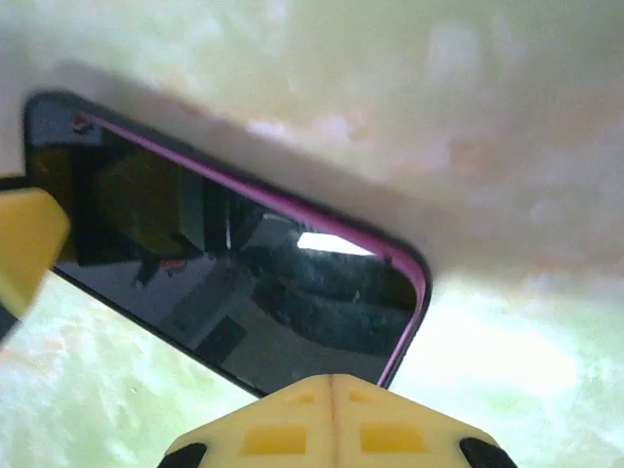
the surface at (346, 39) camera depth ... 11.5 cm
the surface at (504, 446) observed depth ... 12.7 cm
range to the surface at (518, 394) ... 12.1 cm
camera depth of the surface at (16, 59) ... 16.2 cm
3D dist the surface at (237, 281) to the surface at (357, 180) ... 5.3 cm
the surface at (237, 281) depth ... 14.0 cm
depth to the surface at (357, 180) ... 12.4 cm
